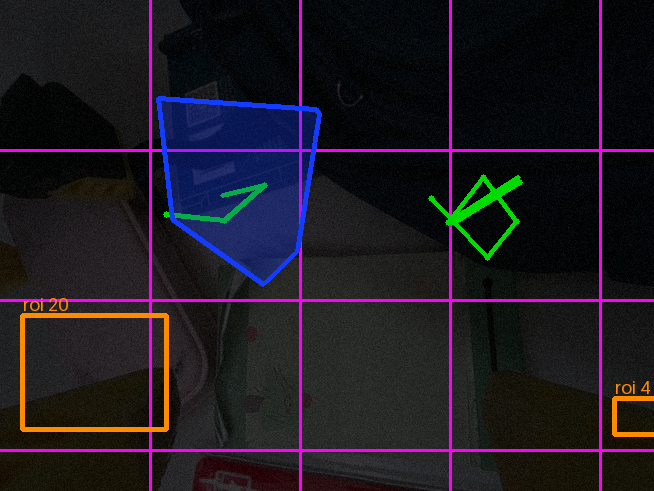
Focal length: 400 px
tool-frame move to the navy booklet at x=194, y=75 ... Left 8.8 centimetres, up 5.5 centimetres, forward 21.0 centimetres.
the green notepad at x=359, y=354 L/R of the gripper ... Right.
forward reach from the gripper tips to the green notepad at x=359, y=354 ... 7.7 centimetres.
